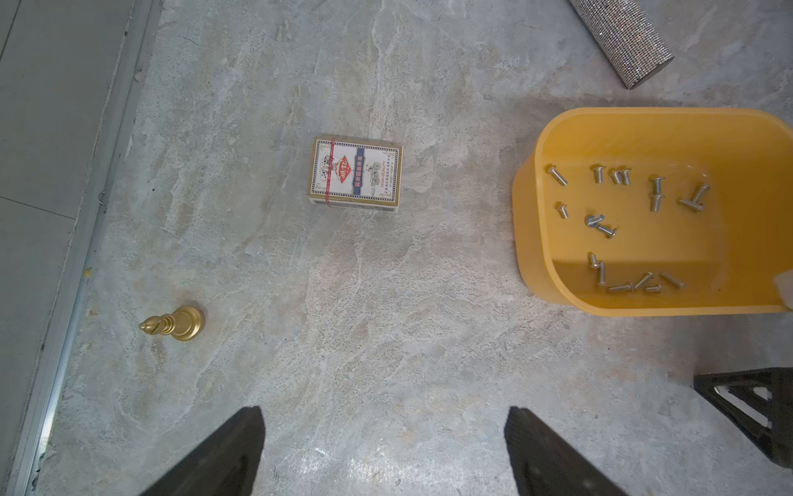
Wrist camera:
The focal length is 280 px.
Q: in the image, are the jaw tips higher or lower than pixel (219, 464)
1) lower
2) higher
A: 2)
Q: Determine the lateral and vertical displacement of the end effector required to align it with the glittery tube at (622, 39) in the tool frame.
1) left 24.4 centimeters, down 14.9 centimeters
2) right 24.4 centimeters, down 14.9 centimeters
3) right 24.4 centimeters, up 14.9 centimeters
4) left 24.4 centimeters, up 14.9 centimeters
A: 3)
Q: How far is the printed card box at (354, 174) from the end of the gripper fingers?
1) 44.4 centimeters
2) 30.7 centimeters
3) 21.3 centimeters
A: 3)
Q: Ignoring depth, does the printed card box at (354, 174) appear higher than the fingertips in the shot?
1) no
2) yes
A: 2)
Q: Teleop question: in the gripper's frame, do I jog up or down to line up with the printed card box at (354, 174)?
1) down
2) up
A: 2)
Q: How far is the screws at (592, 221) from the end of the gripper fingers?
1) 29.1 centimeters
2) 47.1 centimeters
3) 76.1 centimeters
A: 1)
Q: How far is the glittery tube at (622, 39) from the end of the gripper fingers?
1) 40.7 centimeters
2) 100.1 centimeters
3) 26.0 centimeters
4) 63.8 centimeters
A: 1)
